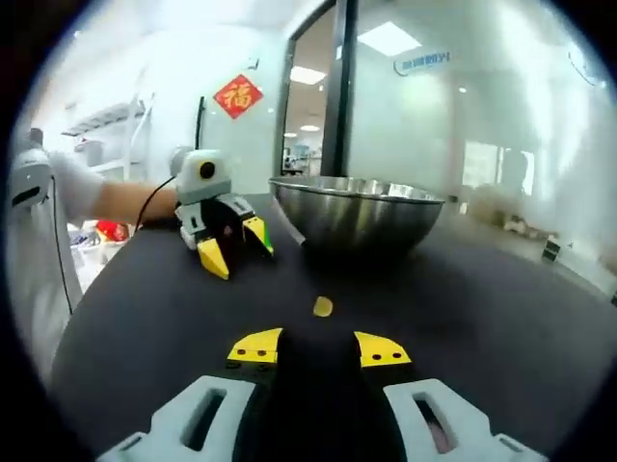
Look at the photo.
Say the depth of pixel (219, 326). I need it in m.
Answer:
about 0.100 m
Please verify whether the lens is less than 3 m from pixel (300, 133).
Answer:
yes
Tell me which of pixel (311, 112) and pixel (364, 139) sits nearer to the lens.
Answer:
pixel (364, 139)
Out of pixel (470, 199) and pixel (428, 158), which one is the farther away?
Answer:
pixel (428, 158)
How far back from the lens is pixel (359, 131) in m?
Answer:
about 0.766 m
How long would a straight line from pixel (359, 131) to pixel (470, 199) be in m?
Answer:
about 0.539 m
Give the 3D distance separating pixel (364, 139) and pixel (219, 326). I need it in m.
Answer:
about 0.824 m
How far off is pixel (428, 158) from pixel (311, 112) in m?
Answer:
about 1.673 m
